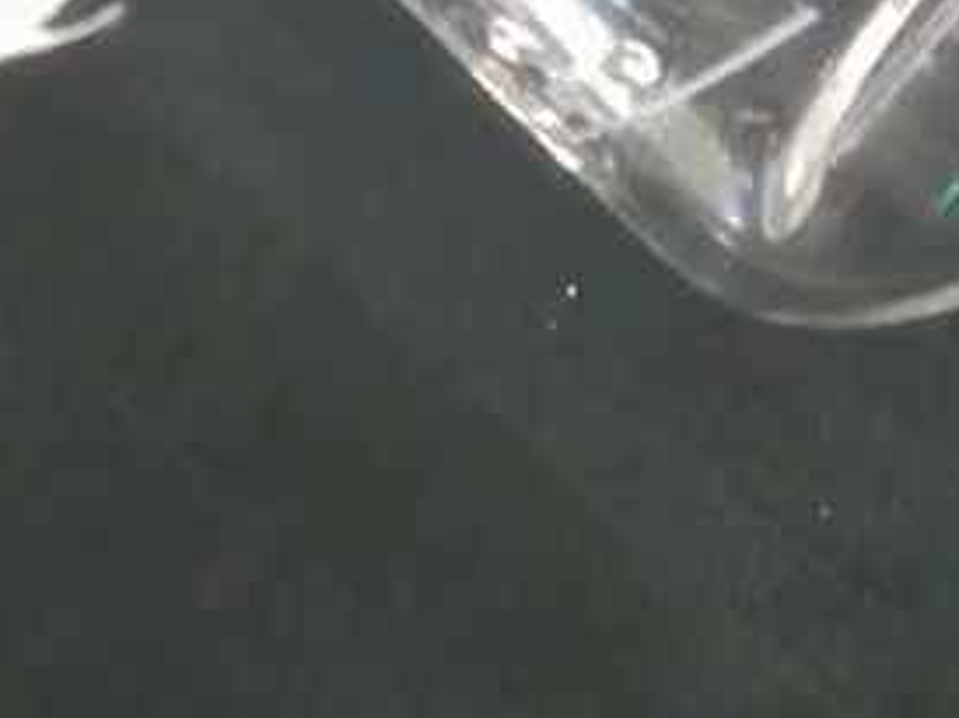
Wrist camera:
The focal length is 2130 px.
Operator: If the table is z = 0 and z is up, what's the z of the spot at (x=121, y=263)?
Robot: 0 millimeters
